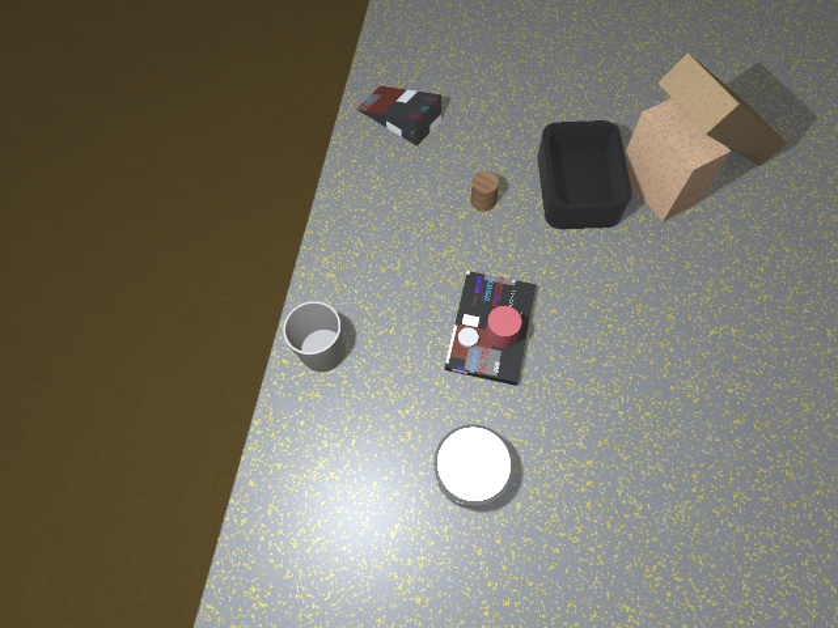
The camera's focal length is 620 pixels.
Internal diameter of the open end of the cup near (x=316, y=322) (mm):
59
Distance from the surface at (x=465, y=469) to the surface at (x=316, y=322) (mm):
244
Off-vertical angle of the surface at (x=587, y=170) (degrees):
90
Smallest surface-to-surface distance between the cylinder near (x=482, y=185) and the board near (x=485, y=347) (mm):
98
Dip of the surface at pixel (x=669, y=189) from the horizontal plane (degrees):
90
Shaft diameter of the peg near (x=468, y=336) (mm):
24
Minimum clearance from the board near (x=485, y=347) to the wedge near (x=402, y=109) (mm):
215
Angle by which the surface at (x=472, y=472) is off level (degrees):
0
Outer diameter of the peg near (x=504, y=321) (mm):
38
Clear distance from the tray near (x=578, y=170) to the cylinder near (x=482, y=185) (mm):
62
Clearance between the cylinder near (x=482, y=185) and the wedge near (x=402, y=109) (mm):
112
